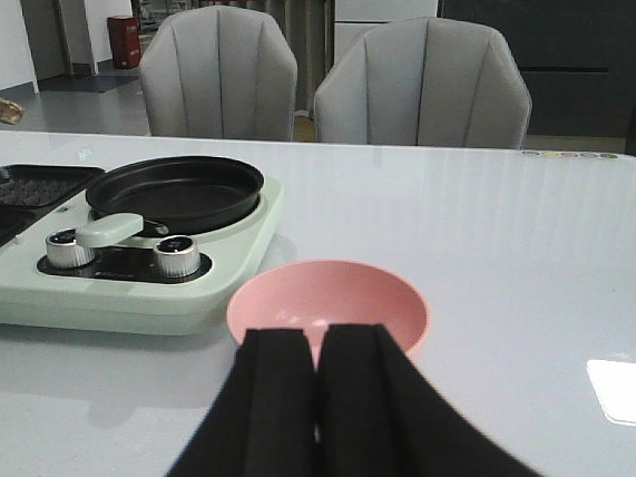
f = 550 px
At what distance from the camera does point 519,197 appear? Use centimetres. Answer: It's roughly 69.4 cm from the lens.
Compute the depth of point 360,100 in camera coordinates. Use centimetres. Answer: Estimated at 130.4 cm.
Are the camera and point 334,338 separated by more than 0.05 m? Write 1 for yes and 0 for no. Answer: 1
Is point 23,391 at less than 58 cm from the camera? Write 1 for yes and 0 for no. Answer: 1
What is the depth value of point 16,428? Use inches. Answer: 13.7 in, roughly.
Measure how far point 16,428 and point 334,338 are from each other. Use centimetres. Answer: Looks like 32.2 cm.
